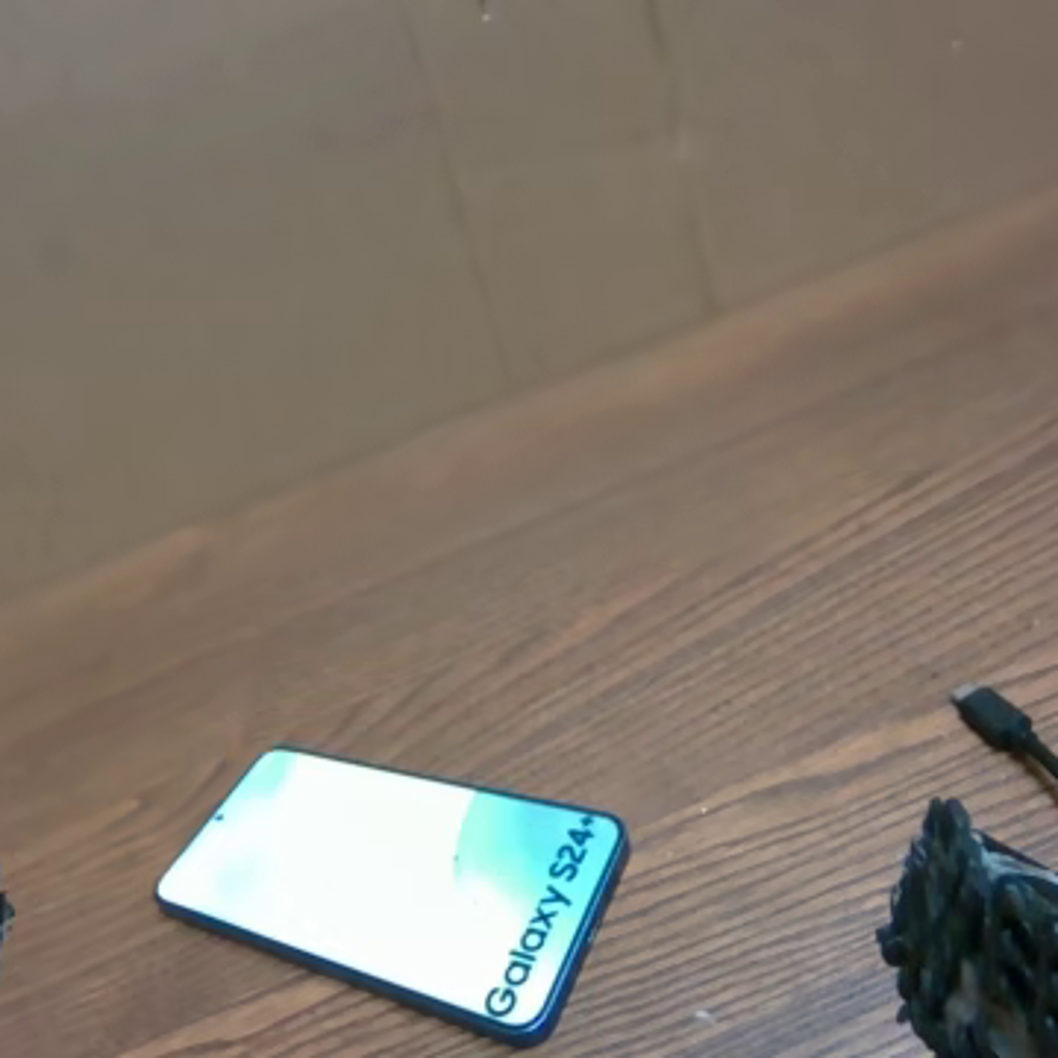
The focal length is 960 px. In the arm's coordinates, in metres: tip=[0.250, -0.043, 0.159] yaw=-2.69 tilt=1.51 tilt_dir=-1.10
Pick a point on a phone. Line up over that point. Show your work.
Phone: pixel (424, 883)
Where the gripper would land: below the image
Gap right in the image ≈ -0.061 m
Gap up in the image ≈ 0.141 m
Image right, in the arm's axes = (cos(yaw), sin(yaw)) = (cos(-2.69), sin(-2.69)) = (-0.900, -0.436)
Image up, in the arm's axes = (-sin(yaw), cos(yaw)) = (0.436, -0.900)
Move = gap right * image right + gap up * image up = -0.061 * (-0.900, -0.436) + 0.141 * (0.436, -0.900) = (0.116, -0.100) m
New position = tip + move = (0.250, -0.043) + (0.116, -0.100) = (0.366, -0.143) m
Distance to move = sqrt(0.116^2 + (-0.100)^2) = 0.153 m
Lined up to begin with (within 0.02 m)? 0.153 >= 0.02, so no
